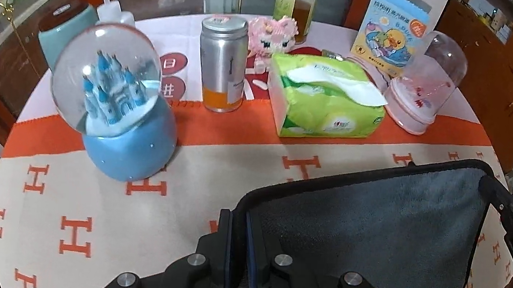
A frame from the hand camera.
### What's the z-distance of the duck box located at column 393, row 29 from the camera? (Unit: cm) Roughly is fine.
Around 30 cm.

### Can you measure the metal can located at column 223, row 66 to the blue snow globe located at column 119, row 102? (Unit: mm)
Around 117 mm.

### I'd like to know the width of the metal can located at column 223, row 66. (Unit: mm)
Around 51 mm.

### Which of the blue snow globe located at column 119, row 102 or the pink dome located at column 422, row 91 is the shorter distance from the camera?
The blue snow globe.

